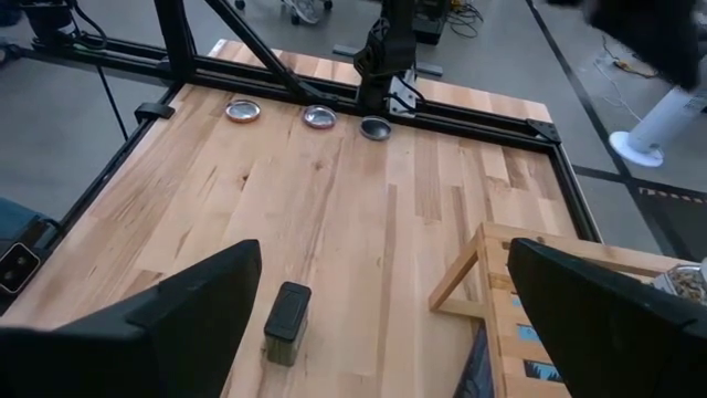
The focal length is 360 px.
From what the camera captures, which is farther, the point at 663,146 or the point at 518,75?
the point at 518,75

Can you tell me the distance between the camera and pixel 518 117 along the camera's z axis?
0.765 m

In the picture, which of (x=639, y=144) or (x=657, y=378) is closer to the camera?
(x=657, y=378)

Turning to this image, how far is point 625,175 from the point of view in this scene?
73.84 inches

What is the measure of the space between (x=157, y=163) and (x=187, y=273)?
0.537m

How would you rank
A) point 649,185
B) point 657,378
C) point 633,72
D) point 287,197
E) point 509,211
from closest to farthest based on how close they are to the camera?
point 657,378
point 287,197
point 509,211
point 649,185
point 633,72

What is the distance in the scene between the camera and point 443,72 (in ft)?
7.490

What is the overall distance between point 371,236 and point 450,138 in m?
0.291

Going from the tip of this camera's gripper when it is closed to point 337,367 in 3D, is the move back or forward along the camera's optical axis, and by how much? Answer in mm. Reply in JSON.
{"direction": "forward", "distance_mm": 288}

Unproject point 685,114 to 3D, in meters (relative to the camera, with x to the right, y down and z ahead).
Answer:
(1.658, -0.409, 1.770)

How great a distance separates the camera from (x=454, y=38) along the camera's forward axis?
2625mm

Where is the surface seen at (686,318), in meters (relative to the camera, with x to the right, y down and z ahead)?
(0.057, 0.021, 0.061)

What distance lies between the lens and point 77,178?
1415 mm

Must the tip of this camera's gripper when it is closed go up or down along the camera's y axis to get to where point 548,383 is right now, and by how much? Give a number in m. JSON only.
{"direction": "down", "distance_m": 0.112}

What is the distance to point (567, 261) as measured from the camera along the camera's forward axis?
8.7 cm

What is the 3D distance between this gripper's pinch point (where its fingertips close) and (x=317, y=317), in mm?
349

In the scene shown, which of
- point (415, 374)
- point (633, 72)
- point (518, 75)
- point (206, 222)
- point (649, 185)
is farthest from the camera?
point (633, 72)

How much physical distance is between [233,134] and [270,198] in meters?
0.156

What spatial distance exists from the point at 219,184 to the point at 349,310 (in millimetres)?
270

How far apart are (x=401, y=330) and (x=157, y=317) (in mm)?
410

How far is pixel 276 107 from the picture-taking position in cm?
67.4

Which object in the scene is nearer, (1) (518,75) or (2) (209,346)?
(2) (209,346)

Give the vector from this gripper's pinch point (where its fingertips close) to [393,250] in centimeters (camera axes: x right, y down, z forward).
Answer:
(5.0, 5.7, 40.0)

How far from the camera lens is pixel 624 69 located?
273.2cm

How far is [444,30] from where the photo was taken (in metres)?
2.673

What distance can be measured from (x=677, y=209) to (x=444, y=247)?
1.914 m

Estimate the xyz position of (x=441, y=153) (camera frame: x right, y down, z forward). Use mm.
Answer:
(166, -81, 662)
